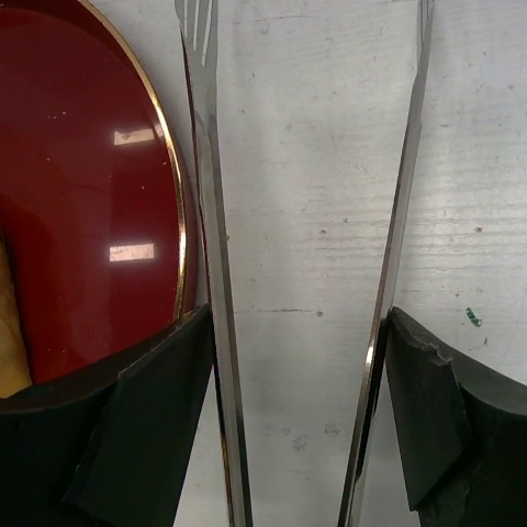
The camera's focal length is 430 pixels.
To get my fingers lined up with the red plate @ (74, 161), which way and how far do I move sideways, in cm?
My estimate is 11.5 centimeters to the left.
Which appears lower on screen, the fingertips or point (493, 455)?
Point (493, 455) is lower in the picture.
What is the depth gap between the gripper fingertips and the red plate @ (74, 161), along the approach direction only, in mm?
Still 93 millimeters.
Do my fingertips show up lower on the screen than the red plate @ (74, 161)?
Yes.
